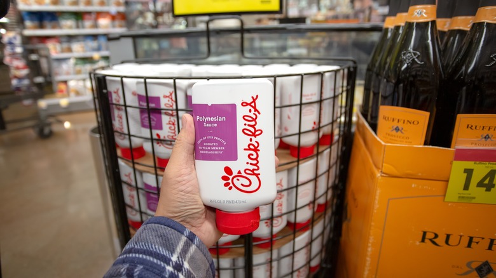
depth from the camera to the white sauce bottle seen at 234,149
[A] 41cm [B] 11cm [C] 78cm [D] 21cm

A

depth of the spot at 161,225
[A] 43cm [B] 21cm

A

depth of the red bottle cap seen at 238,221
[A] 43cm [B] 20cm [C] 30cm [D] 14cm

A

